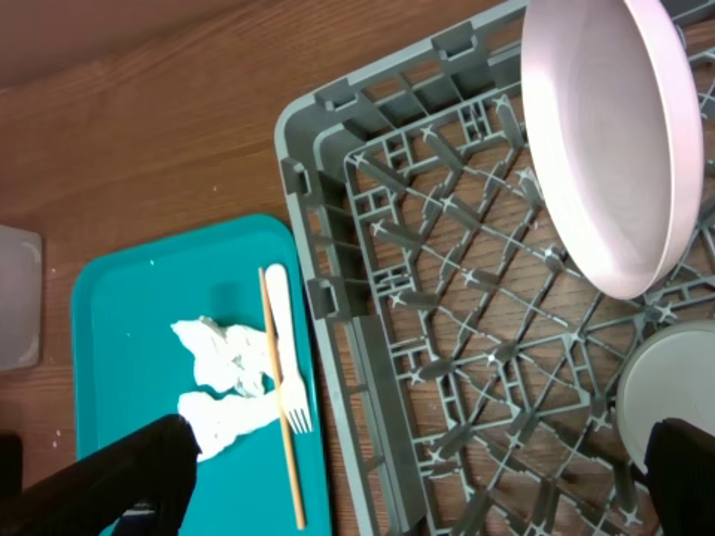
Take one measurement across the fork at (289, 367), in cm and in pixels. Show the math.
Real span: about 15.5 cm
Opposite edges: (272, 265), (300, 431)
Span in pixels = sqrt((300 - 272)^2 + (431 - 265)^2) = 168 px
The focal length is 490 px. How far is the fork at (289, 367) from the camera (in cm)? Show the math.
Distance = focal length * real span / span in pixels = 490 * 15.5 / 168 = 45.2 cm
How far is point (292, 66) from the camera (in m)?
0.49
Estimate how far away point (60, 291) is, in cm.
57.3
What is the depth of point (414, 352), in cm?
40.0
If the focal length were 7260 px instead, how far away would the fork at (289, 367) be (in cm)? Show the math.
Distance = focal length * real span / span in pixels = 7260 * 15.5 / 168 = 669.8 cm
